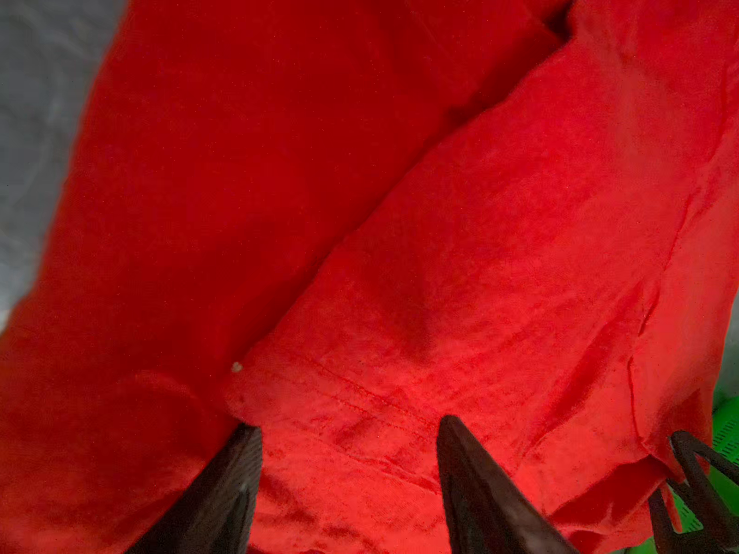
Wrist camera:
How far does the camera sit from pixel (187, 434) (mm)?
84
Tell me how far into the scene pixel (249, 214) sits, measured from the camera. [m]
0.072
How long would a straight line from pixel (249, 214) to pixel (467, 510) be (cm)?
8.5
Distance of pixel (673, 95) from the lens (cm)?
12.1
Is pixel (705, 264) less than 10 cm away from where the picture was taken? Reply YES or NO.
NO.
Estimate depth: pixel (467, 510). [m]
0.079
